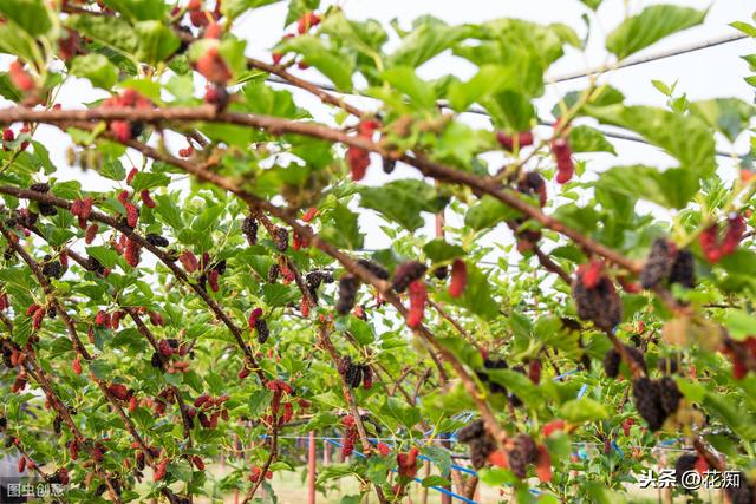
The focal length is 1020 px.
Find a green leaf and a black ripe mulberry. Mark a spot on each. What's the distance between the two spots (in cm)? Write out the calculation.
Green leaf: at (665, 132), depth ~ 47.7 cm
Black ripe mulberry: at (598, 302), depth ~ 49.5 cm
Difference in the image plane ~ 8.5 cm
Depth difference = 49.5 - 47.7 = 1.8 cm
Distance = sqrt(difference in the image plane**2 + depth difference**2) = sqrt(8.5**2 + 1.8**2) = 8.7 cm
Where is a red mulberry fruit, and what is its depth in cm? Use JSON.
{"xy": [417, 303], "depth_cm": 53.2}
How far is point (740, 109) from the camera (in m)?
0.509
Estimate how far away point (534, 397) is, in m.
0.518
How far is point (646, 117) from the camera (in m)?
0.473
